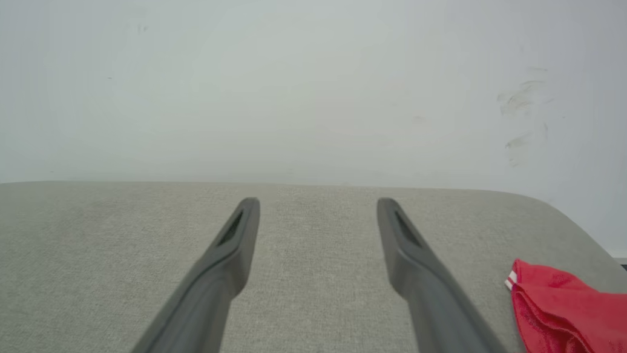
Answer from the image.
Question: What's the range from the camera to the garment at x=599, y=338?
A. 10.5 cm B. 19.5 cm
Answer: B

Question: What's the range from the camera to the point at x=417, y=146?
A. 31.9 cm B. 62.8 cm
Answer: B

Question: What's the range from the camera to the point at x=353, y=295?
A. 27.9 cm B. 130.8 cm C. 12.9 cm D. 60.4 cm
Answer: A

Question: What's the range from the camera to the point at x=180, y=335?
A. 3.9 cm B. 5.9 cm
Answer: B

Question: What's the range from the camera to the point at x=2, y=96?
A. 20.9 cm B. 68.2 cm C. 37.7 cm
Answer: B

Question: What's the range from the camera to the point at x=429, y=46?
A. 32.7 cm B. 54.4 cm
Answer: B

